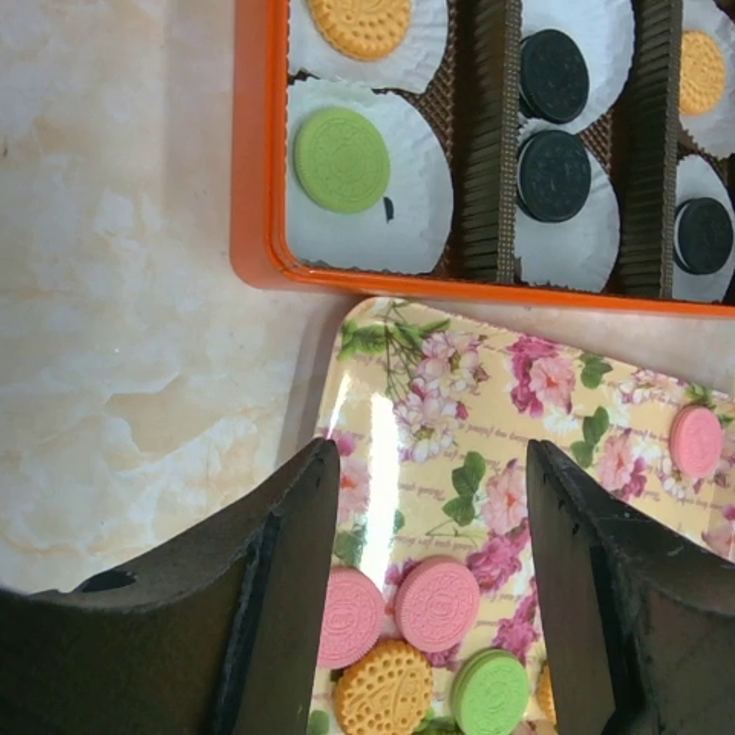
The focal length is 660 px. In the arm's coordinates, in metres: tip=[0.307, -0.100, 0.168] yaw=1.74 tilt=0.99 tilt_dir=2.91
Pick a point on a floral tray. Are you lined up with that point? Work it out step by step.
Floral tray: at (449, 386)
Going straight down, the gripper lands at: (246, 415)
Offset right in the picture: about 0.097 m
Offset up in the picture: about 0.012 m
Picture right, in the arm's axes = (cos(yaw), sin(yaw)) = (cos(1.74), sin(1.74)) = (-0.168, 0.986)
Picture up, in the arm's axes = (-sin(yaw), cos(yaw)) = (-0.986, -0.168)
Move = offset right * picture right + offset up * picture up = 0.097 * (-0.168, 0.986) + 0.012 * (-0.986, -0.168) = (-0.028, 0.094) m
Goal = tip + move = (0.307, -0.100) + (-0.028, 0.094) = (0.279, -0.006) m
Distance to move = sqrt((-0.028)^2 + 0.094^2) = 0.098 m
Lined up (within 0.02 m)? 0.098 >= 0.02, so no
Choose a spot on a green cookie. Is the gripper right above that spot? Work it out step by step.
Green cookie: at (340, 152)
Going straight down, the gripper lands at: (246, 415)
Offset right in the picture: about 0.034 m
Offset up in the picture: about 0.113 m
Picture right, in the arm's axes = (cos(yaw), sin(yaw)) = (cos(1.74), sin(1.74)) = (-0.168, 0.986)
Picture up, in the arm's axes = (-sin(yaw), cos(yaw)) = (-0.986, -0.168)
Move = offset right * picture right + offset up * picture up = 0.034 * (-0.168, 0.986) + 0.113 * (-0.986, -0.168) = (-0.117, 0.015) m
Goal = tip + move = (0.307, -0.100) + (-0.117, 0.015) = (0.190, -0.085) m
Distance to move = sqrt((-0.117)^2 + 0.015^2) = 0.118 m
Lined up (within 0.02 m)? 0.118 >= 0.02, so no
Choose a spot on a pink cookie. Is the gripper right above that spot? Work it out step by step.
Pink cookie: at (435, 605)
Going straight down, the gripper lands at: (246, 415)
Offset right in the picture: about 0.089 m
Offset up in the picture: about -0.093 m
Picture right, in the arm's axes = (cos(yaw), sin(yaw)) = (cos(1.74), sin(1.74)) = (-0.168, 0.986)
Picture up, in the arm's axes = (-sin(yaw), cos(yaw)) = (-0.986, -0.168)
Move = offset right * picture right + offset up * picture up = 0.089 * (-0.168, 0.986) + (-0.093) * (-0.986, -0.168) = (0.077, 0.103) m
Goal = tip + move = (0.307, -0.100) + (0.077, 0.103) = (0.384, 0.003) m
Distance to move = sqrt(0.077^2 + 0.103^2) = 0.129 m
Lined up (within 0.02 m)? 0.129 >= 0.02, so no
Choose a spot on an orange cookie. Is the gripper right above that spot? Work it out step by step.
Orange cookie: at (385, 685)
Going straight down, the gripper lands at: (246, 415)
Offset right in the picture: about 0.061 m
Offset up in the picture: about -0.125 m
Picture right, in the arm's axes = (cos(yaw), sin(yaw)) = (cos(1.74), sin(1.74)) = (-0.168, 0.986)
Picture up, in the arm's axes = (-sin(yaw), cos(yaw)) = (-0.986, -0.168)
Move = offset right * picture right + offset up * picture up = 0.061 * (-0.168, 0.986) + (-0.125) * (-0.986, -0.168) = (0.113, 0.081) m
Goal = tip + move = (0.307, -0.100) + (0.113, 0.081) = (0.420, -0.019) m
Distance to move = sqrt(0.113^2 + 0.081^2) = 0.139 m
Lined up (within 0.02 m)? 0.139 >= 0.02, so no
